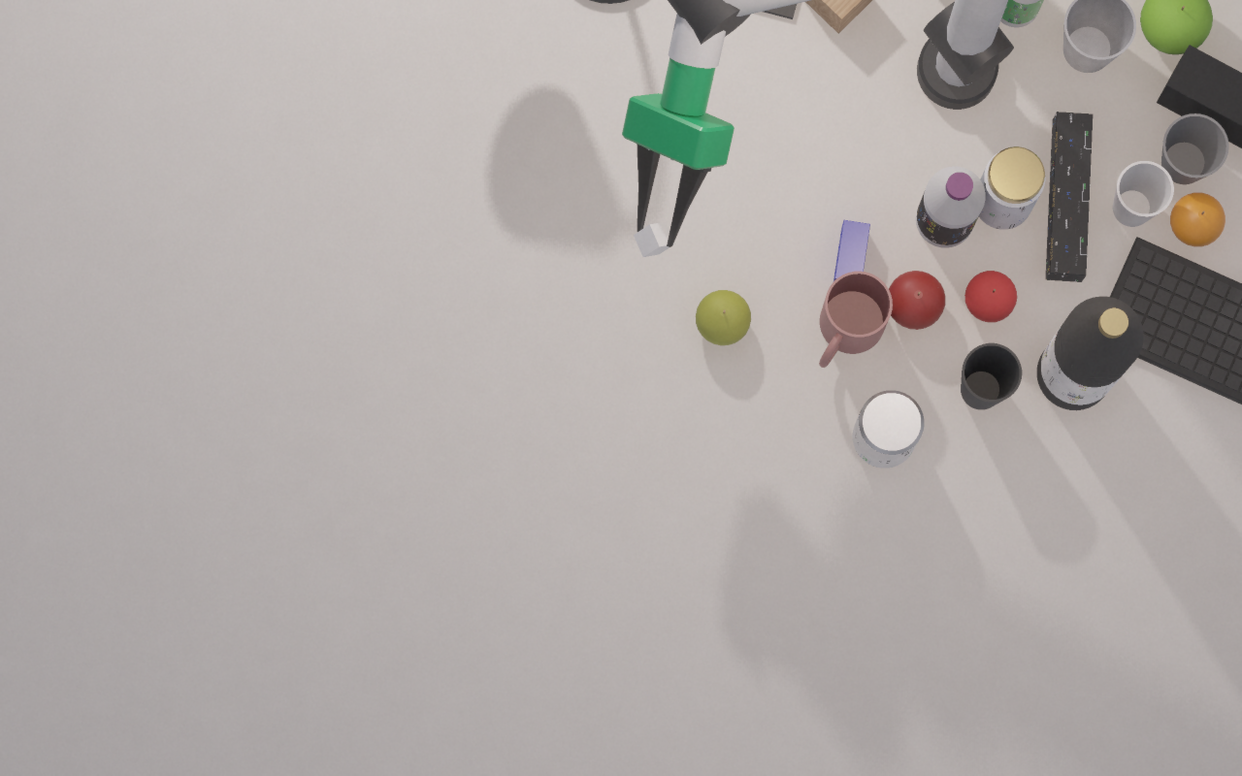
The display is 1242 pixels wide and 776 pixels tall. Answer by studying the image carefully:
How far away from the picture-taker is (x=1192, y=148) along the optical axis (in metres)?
3.836

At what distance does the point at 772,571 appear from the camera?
375.3 cm

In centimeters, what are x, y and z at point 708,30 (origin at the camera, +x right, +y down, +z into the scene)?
(9.3, -37.7, 343.6)

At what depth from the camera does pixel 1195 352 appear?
12.404ft

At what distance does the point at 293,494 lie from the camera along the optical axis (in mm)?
3768

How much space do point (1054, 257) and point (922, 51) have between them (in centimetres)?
29.0

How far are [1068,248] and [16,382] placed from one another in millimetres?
1232

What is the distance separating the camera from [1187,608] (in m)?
3.746

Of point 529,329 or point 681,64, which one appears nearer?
point 681,64

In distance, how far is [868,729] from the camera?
372.2cm

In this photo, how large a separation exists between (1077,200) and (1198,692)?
58.5 cm

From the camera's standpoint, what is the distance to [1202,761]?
3.716 m

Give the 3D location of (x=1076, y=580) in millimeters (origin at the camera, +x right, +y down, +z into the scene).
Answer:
(525, 222, 3752)

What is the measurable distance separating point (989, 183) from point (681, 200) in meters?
0.394

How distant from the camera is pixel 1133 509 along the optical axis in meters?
3.766

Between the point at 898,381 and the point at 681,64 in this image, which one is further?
the point at 898,381

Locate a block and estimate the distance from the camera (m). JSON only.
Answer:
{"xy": [852, 247], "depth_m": 3.779}
